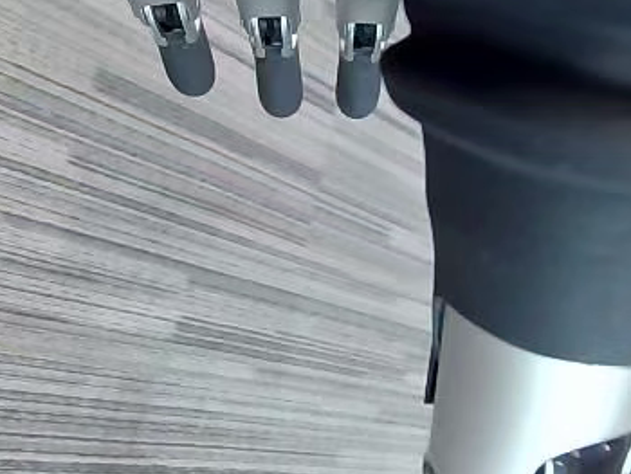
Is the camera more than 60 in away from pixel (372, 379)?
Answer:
no
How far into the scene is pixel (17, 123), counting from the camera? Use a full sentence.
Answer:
Looking through the camera, pixel (17, 123) is about 22.5 in away.
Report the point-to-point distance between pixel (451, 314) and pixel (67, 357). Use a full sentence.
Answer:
Measured in 3D, the distance from pixel (451, 314) to pixel (67, 357) is 23.6 in.
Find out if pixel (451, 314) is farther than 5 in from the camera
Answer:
no
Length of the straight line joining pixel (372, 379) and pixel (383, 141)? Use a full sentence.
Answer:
A straight line from pixel (372, 379) to pixel (383, 141) would be 14.8 in long.
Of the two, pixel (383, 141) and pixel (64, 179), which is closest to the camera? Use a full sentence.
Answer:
Looking at pixel (383, 141) and pixel (64, 179), the camera sits closer to pixel (64, 179).
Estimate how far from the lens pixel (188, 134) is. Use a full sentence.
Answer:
The camera is separated from pixel (188, 134) by 26.8 in.
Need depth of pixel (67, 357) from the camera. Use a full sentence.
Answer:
The z-distance from the camera to pixel (67, 357) is 24.0 in.
